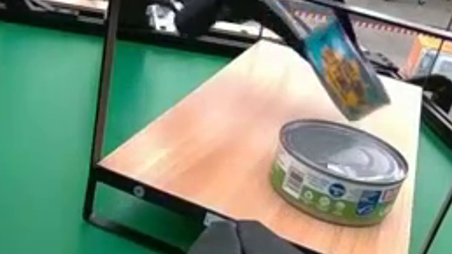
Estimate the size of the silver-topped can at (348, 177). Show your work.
Real span ≈ 7.6 cm
Edges: (277, 153), (396, 193)
Apparent span = sqrt((396 - 277)^2 + (193 - 153)^2) = 126 px
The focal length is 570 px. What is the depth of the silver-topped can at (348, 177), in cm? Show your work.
Depth = focal length * real span / apparent span = 570 * 7.6 / 126 = 34.4 cm
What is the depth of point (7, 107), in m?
0.520
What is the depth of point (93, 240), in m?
0.368
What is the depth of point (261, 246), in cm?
9.3
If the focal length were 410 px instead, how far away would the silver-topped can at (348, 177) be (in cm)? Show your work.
Depth = focal length * real span / apparent span = 410 * 7.6 / 126 = 24.7 cm
